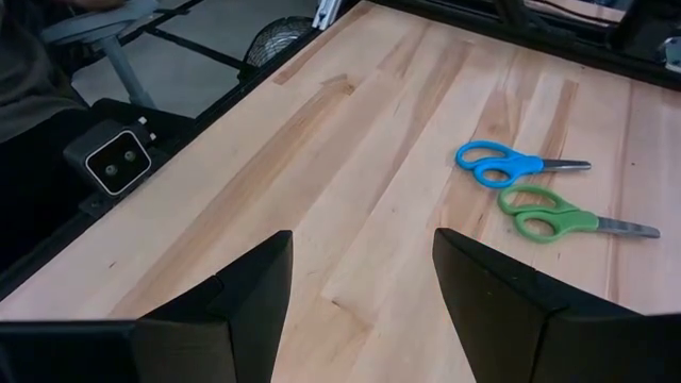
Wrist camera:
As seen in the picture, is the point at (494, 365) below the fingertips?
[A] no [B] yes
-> B
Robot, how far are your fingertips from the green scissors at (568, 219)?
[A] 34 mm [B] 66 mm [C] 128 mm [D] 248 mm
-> D
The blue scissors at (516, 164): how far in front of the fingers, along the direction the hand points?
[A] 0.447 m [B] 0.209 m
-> B
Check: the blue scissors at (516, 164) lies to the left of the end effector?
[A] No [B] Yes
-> A
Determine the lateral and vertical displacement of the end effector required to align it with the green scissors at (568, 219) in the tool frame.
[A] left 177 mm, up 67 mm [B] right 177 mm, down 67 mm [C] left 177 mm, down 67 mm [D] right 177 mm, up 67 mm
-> B
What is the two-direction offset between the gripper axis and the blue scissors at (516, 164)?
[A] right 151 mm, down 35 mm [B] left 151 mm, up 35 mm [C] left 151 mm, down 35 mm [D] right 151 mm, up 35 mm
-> A
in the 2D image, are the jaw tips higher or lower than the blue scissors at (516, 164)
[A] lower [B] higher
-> A
